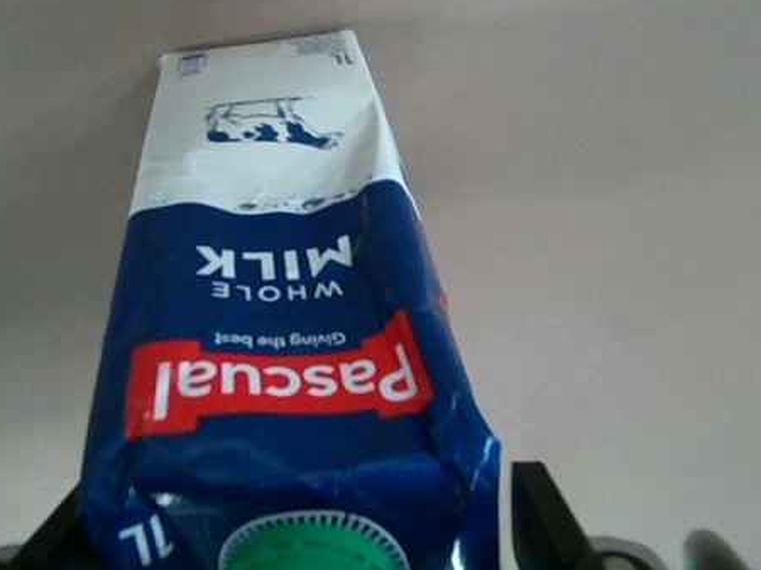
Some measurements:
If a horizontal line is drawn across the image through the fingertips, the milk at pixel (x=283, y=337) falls above it.
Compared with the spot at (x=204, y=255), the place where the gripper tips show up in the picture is lower.
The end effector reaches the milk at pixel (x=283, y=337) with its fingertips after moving 1 centimeter left, 4 centimeters up and 3 centimeters back.
